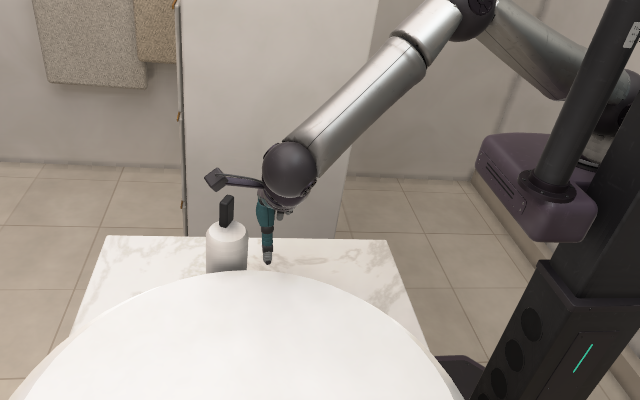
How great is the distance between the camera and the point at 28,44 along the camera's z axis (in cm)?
220.2

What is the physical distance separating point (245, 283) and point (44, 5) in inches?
76.18

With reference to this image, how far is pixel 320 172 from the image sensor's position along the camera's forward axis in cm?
63.4

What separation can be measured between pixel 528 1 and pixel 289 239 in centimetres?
207.9

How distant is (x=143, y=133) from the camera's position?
8.295ft

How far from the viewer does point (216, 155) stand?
1290mm

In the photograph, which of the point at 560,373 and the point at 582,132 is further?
the point at 560,373

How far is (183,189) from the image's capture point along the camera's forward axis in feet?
4.483

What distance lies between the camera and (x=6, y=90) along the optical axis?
7.567ft

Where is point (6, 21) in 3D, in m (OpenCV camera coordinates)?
(-1.425, -0.811, 2.135)

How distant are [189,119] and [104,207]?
4.330 feet

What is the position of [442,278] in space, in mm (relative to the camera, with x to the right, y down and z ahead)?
(571, 366, 2190)

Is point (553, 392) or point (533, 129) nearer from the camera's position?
point (553, 392)

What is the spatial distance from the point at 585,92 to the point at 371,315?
0.437m

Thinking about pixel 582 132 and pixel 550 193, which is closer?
pixel 582 132

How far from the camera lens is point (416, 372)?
0.635 m

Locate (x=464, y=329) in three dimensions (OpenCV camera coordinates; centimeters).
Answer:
(59.8, 53.6, 194.3)

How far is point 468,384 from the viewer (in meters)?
1.414

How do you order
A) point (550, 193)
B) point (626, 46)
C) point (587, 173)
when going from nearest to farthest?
point (626, 46)
point (550, 193)
point (587, 173)

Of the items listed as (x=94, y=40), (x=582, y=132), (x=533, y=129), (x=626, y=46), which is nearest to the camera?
(x=626, y=46)

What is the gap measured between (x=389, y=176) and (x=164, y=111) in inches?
53.50

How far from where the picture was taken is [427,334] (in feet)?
6.214

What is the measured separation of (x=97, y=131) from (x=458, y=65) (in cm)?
196.6
